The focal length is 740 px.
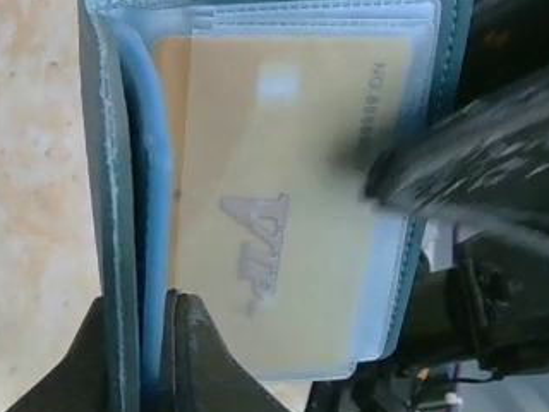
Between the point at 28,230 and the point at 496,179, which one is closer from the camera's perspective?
the point at 496,179

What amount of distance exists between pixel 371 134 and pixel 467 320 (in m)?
0.333

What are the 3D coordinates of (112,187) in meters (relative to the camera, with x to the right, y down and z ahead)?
(-0.023, -0.003, 0.104)

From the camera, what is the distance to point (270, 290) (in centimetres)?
18.3

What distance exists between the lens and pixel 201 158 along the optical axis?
162 mm

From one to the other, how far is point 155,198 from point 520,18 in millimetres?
110

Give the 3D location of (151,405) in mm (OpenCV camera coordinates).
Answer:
(-17, 28, 101)

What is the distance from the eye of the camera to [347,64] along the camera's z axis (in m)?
0.157

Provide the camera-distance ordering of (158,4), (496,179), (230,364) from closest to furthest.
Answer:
(230,364) < (158,4) < (496,179)

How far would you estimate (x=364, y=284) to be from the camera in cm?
18.9

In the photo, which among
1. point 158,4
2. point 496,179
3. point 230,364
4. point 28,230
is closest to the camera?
point 230,364

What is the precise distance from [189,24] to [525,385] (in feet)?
2.166

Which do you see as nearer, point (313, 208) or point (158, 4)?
point (158, 4)

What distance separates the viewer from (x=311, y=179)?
16.9 cm

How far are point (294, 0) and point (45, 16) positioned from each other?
26.5cm

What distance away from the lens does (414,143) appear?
15.3cm

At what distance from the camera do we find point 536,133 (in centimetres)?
16.0

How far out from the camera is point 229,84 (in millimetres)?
154

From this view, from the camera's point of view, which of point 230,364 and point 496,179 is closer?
point 230,364

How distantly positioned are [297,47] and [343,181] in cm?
3.4

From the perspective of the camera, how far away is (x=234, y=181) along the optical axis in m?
0.166

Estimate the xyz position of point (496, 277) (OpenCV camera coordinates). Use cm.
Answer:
(12.7, 4.2, 45.9)

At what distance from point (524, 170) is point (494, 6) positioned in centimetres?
3.8
